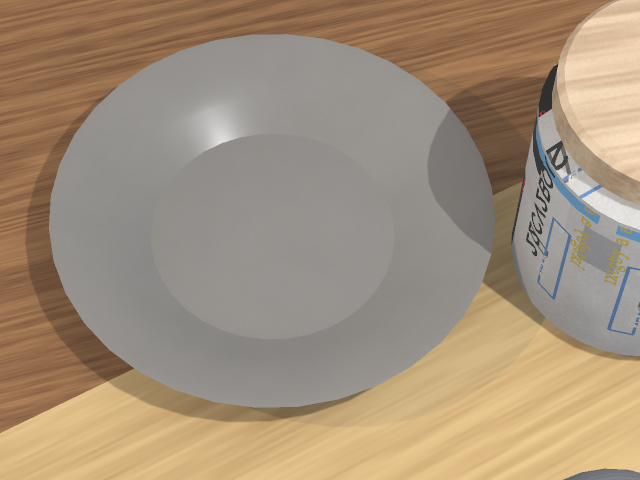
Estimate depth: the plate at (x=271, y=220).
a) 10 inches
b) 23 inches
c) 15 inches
b) 23 inches
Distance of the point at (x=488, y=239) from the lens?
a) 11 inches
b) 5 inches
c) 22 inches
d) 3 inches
c) 22 inches
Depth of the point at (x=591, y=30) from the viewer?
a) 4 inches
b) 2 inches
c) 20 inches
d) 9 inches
c) 20 inches
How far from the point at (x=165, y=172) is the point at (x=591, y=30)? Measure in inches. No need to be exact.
6 inches
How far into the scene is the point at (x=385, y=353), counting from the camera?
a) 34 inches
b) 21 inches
b) 21 inches
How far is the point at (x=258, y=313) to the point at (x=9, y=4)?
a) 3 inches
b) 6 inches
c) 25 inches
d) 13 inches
b) 6 inches
